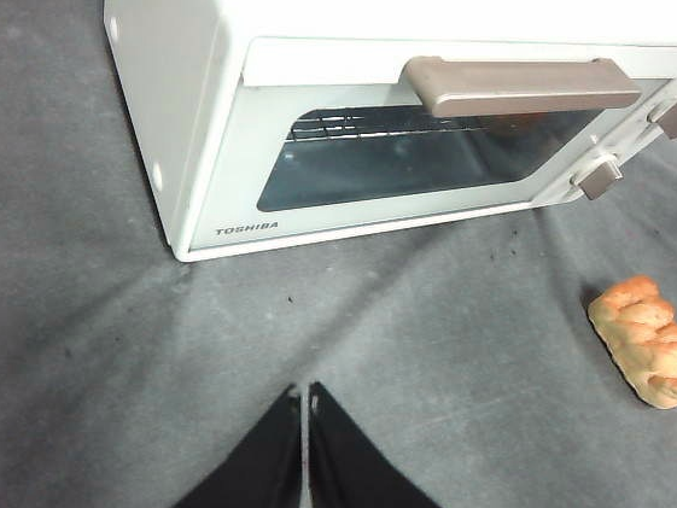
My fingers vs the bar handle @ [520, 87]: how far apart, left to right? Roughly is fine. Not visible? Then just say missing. 95mm right.
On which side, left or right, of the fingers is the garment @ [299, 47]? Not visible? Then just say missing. missing
